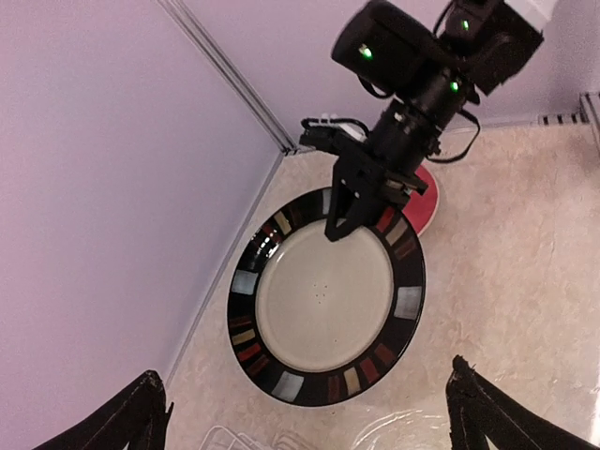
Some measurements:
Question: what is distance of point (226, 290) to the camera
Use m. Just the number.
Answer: 0.653

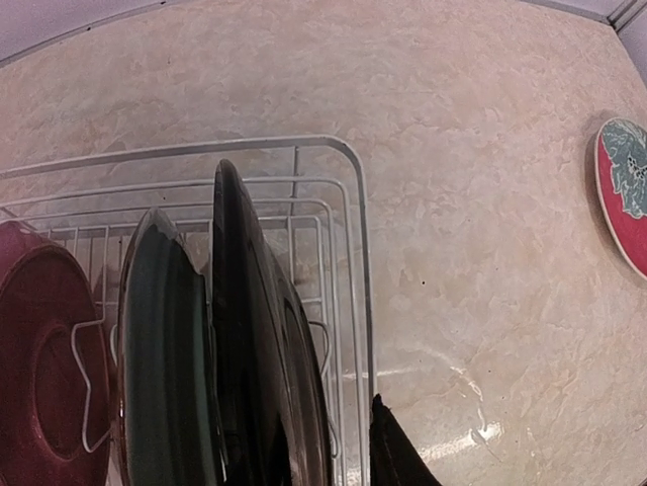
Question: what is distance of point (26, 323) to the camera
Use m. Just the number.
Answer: 0.126

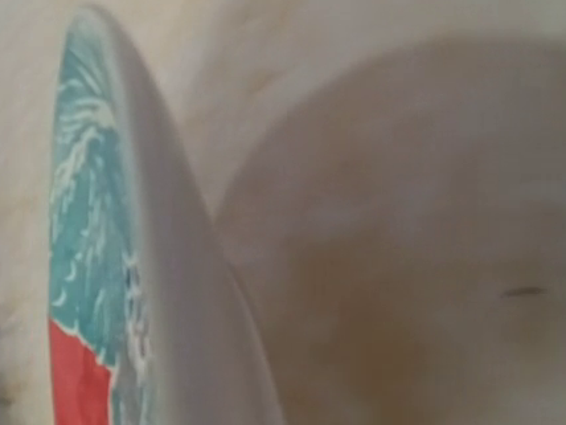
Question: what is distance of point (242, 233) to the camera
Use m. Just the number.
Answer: 0.235

